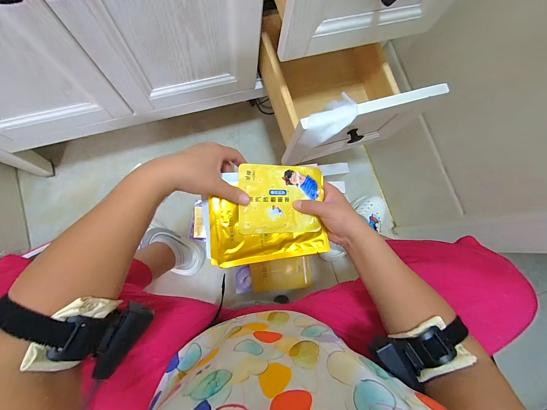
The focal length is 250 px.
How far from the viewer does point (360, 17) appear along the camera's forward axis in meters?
0.38

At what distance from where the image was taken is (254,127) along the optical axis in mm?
828

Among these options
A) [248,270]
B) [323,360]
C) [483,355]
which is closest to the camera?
[323,360]

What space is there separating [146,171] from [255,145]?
0.61m

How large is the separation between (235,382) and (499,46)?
716mm

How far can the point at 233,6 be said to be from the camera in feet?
1.30

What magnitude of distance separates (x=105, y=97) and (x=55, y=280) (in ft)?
1.43

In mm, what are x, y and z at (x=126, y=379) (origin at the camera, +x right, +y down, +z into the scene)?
(-198, 234, 329)

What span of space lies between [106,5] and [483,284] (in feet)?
2.32

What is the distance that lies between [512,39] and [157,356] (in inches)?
32.15

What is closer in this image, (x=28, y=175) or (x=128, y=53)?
(x=128, y=53)

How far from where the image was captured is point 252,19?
0.43m

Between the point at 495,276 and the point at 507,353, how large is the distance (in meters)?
1.20

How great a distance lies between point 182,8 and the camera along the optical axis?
37.7 centimetres

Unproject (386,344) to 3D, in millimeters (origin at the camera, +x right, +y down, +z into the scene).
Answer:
(144, 177, 312)

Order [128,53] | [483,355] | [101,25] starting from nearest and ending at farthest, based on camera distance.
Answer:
[483,355], [101,25], [128,53]

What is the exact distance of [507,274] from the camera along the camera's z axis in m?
0.40

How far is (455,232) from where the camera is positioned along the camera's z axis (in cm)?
63.6

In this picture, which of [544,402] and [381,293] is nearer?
[381,293]

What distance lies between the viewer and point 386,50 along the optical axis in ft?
2.08

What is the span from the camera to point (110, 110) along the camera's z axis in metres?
0.54

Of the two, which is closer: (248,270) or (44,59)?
(44,59)

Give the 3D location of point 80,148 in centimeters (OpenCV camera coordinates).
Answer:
(-58.4, -17.1, 74.1)
